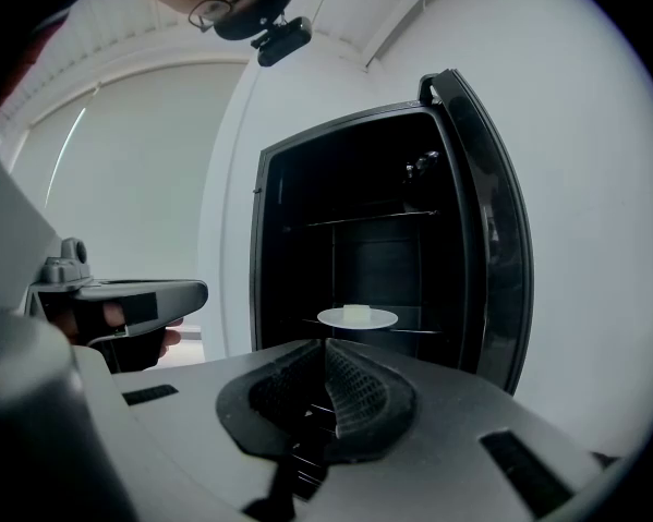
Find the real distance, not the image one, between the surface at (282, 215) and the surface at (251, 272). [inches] ~5.7 inches
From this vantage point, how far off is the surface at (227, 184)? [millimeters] It's roughly 620 millimeters from the lens.
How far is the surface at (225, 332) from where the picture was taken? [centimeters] Roughly 60.8 centimeters.
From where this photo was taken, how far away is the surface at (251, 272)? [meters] Maybe 0.303 meters.
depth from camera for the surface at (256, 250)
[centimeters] It's about 30.3 centimeters away.
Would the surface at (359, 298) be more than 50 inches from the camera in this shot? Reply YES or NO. NO
